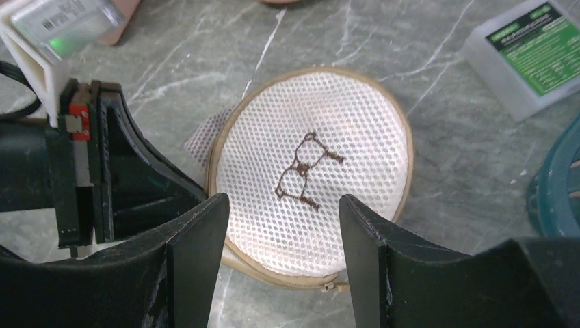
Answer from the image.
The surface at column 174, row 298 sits 8.3 cm from the camera.
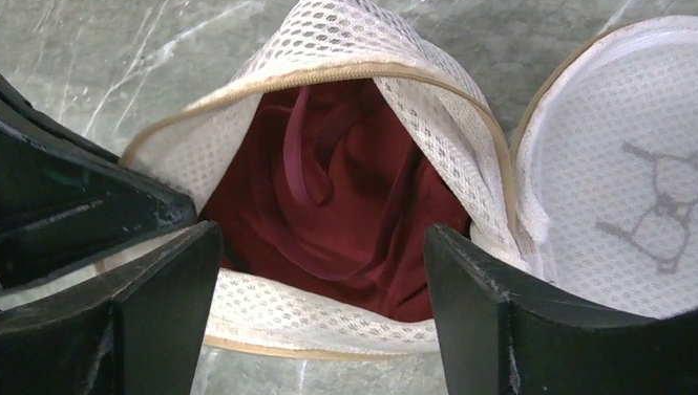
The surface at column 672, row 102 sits 22.8 cm from the camera.
